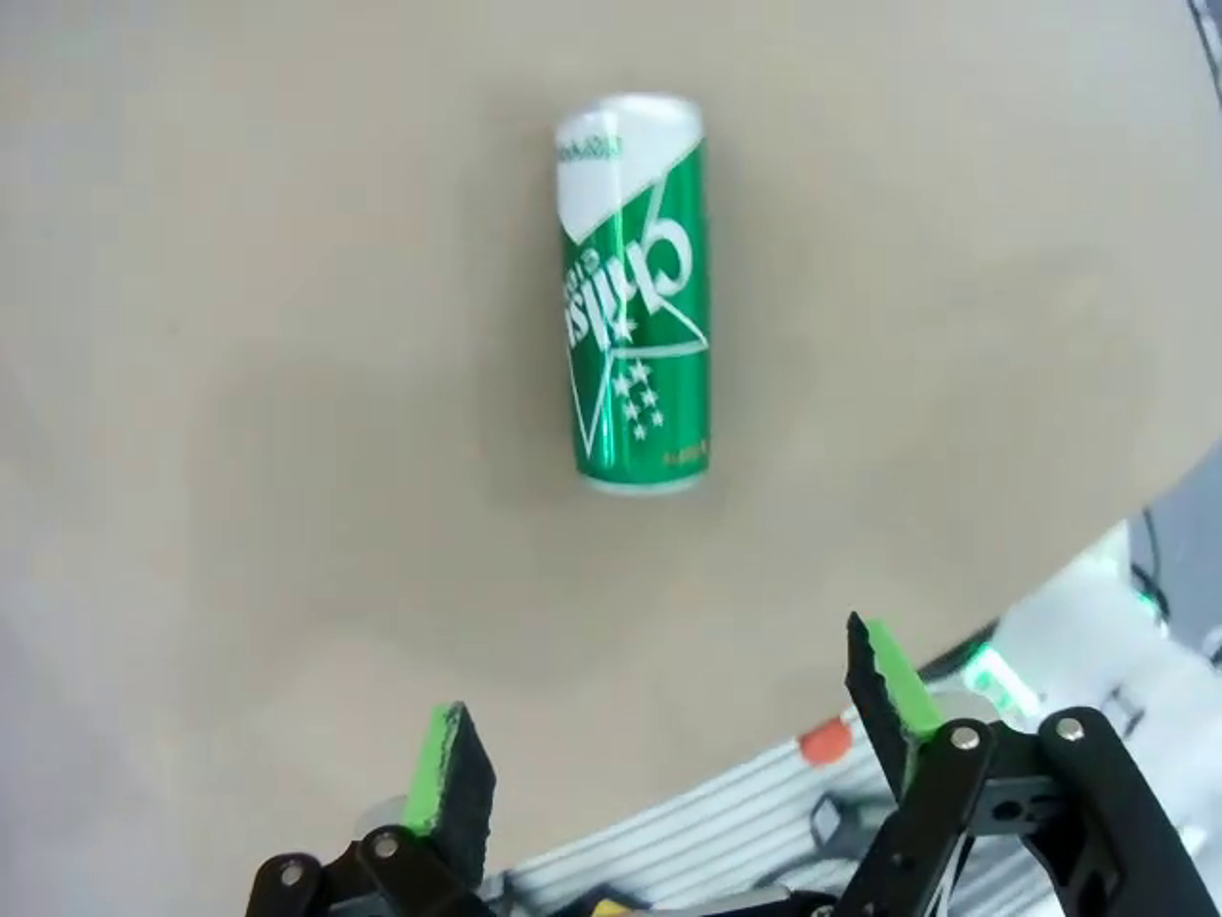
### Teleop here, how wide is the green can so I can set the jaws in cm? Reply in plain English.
It measures about 5.0 cm.

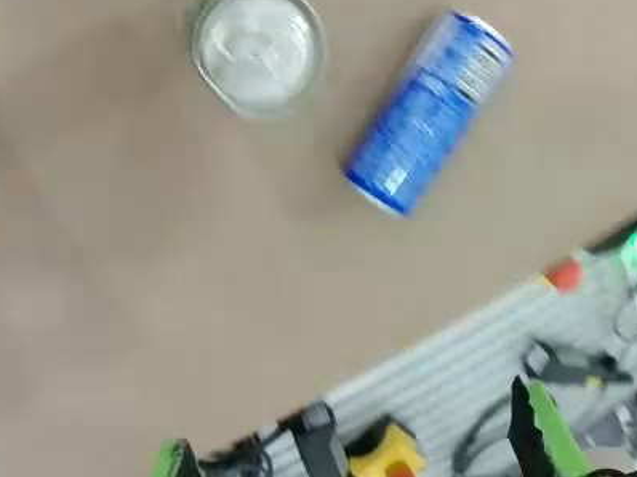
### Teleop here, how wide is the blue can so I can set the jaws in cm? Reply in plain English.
It measures about 5.5 cm.

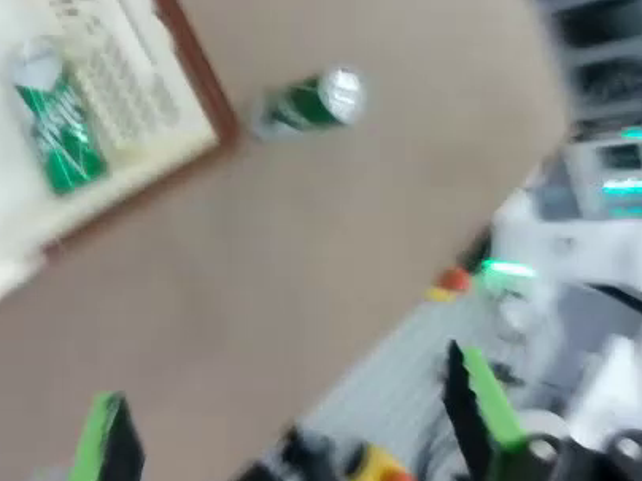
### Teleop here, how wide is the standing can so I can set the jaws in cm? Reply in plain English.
It measures about 5.0 cm.

